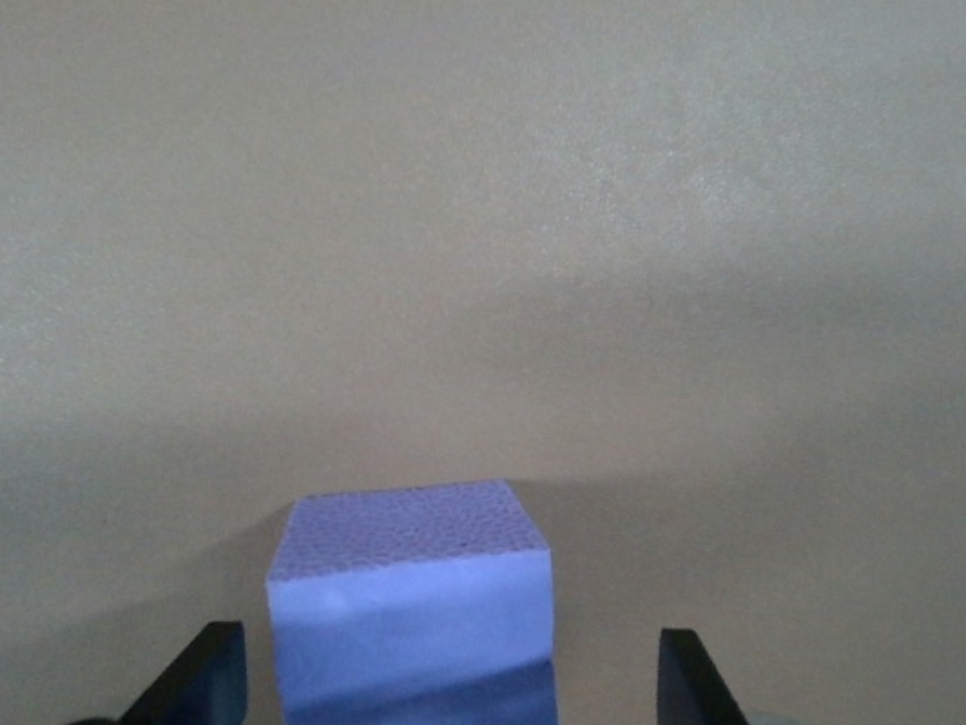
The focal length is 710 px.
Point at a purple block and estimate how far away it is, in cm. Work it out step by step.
Location: (414, 667)
Edge pixels: (277, 669), (553, 645)
Apparent size = √((553 − 277)² + (669 − 645)²) = 277 px
Physical size ≈ 5.6 cm
Depth = focal length × physical size / apparent size = 710 × 5.6 / 277 = 14.4 cm
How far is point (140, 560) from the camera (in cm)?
18.8
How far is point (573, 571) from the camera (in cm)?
21.0
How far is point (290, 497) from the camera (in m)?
0.193
